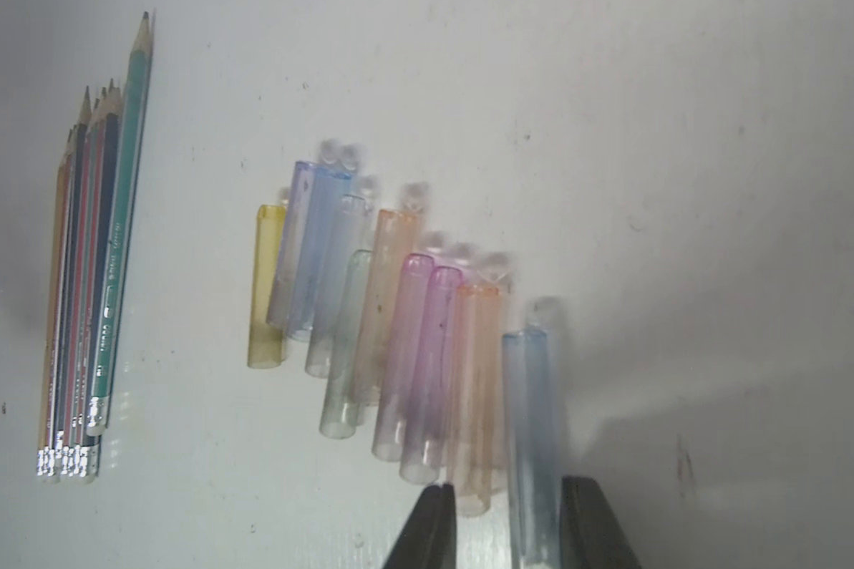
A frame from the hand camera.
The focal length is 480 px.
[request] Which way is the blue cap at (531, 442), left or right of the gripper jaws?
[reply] Right
